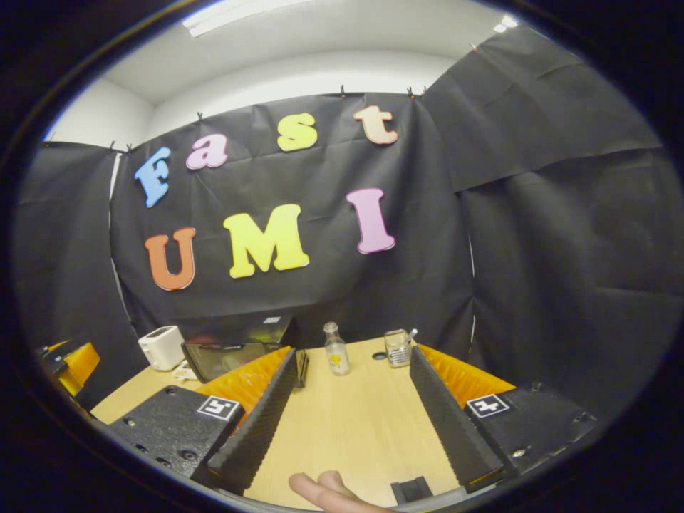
1. distance camera the surface at (316, 199)
Reply in plain English.
It's roughly 38.3 inches from the lens.
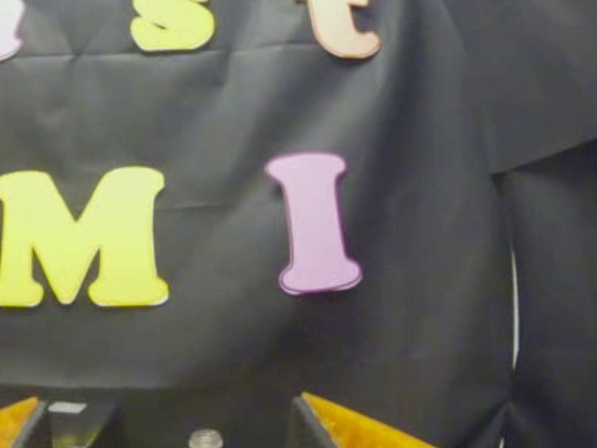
2. distance camera the surface at (407, 249)
Reply in plain English.
It's roughly 39.8 inches from the lens.
